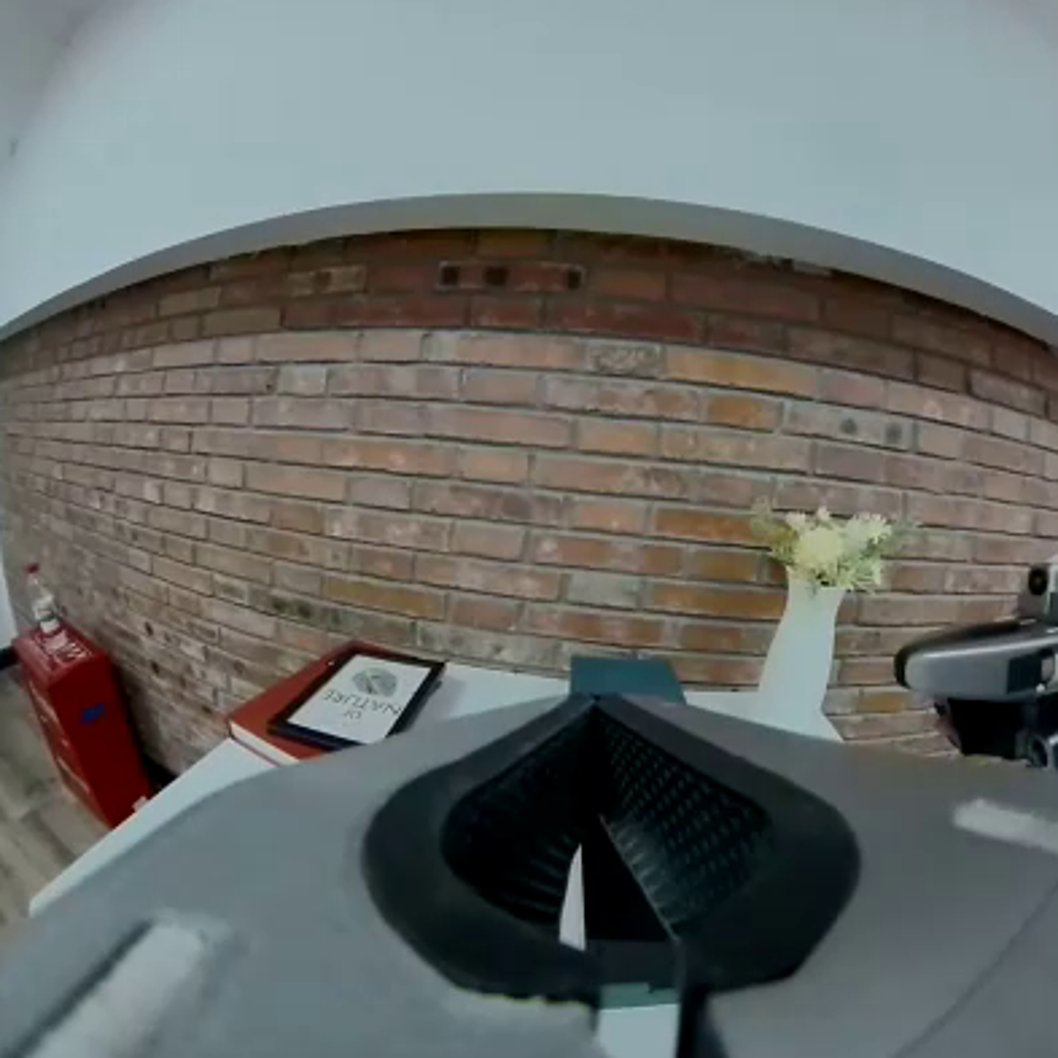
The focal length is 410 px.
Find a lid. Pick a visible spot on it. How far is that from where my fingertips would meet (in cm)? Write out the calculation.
Where the fingertips would meet: at (610, 687), depth ≈ 11.0 cm
Lid: at (628, 677), depth ≈ 53.3 cm
Forward = object depth - fingertip depth = 53.3 - 11.0 = 42.3 cm
Right of the fingertips ≈ 5.5 cm
Down from the fingertips ≈ 19.1 cm
Straight-line distance = √(forward² + right² + down²) = √(42.3² + 5.5² + 19.1²) = 46.7 cm
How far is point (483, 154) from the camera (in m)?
0.415
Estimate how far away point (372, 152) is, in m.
0.420
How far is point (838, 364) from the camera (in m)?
0.555
